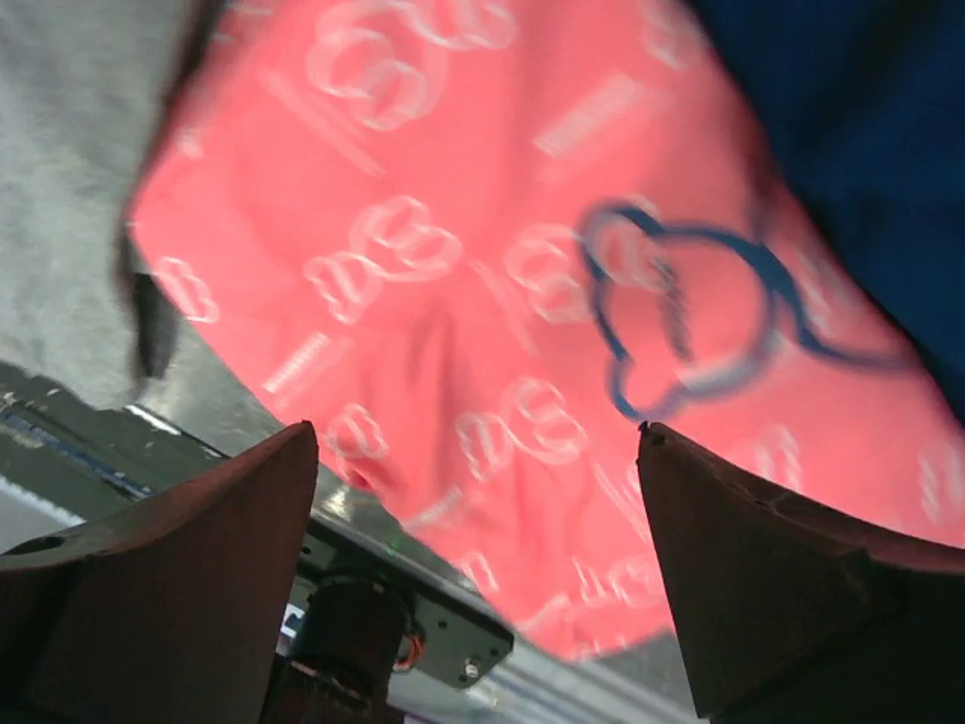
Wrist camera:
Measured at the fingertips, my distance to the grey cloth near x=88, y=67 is 21.4 centimetres.
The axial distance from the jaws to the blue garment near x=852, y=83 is 7.5 centimetres.
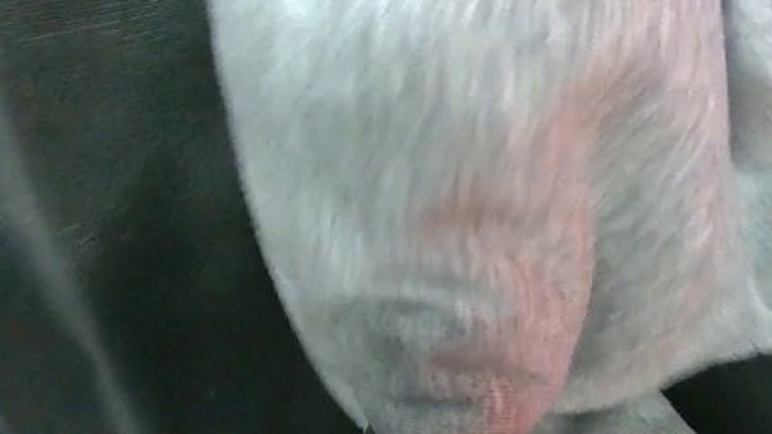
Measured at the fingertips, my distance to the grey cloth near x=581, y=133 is 7.6 centimetres.
